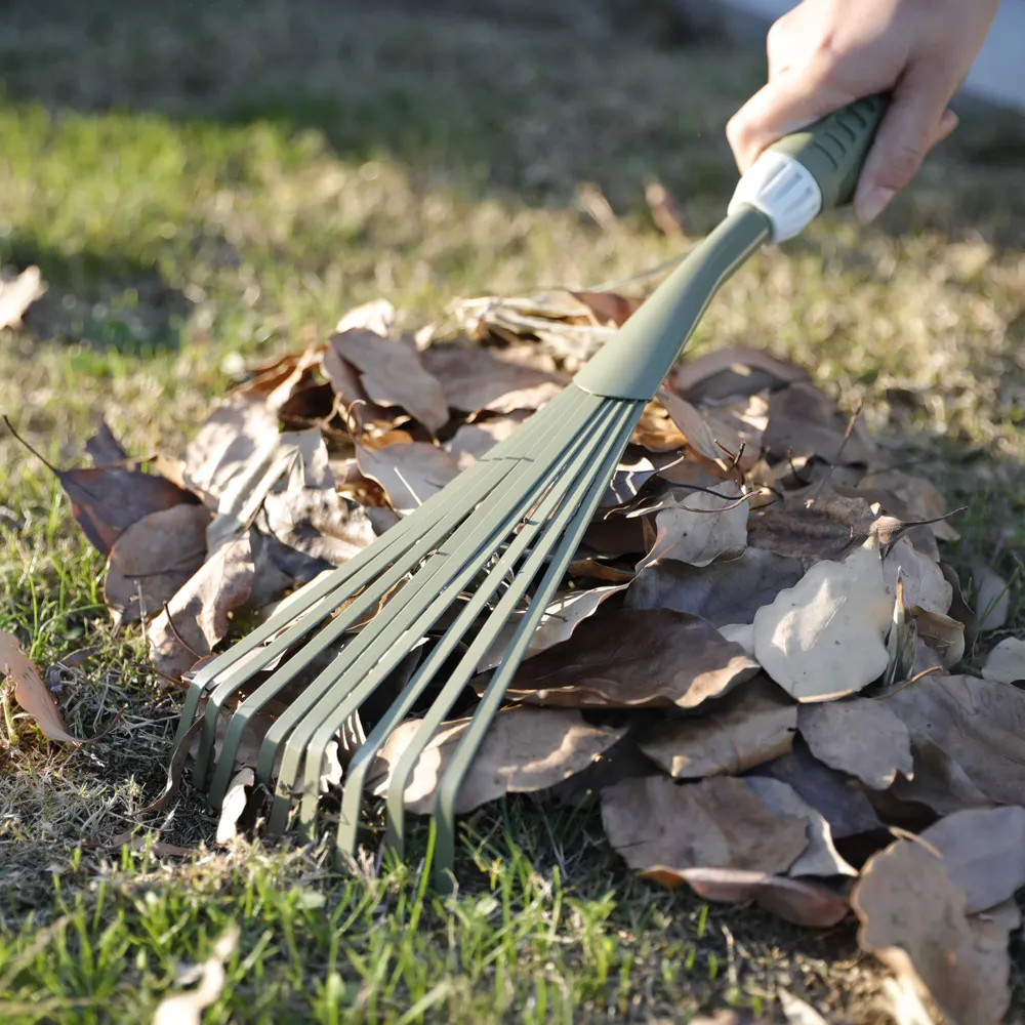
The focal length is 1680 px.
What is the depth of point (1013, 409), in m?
0.730
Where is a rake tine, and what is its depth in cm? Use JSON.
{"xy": [515, 657], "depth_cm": 50.6}
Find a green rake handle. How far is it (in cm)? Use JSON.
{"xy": [734, 240], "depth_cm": 62.1}
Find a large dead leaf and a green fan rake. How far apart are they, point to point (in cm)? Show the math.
Large dead leaf: at (634, 664), depth ≈ 52.3 cm
Green fan rake: at (483, 545), depth ≈ 54.1 cm
Offset in the image plane ≈ 6.0 cm
Depth offset = 54.1 - 52.3 = 1.8 cm
Distance = √(offset in the image plane² + depth offset²) = √(6.0² + 1.8²) = 6.3 cm
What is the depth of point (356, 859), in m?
0.492
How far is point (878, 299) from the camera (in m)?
0.840
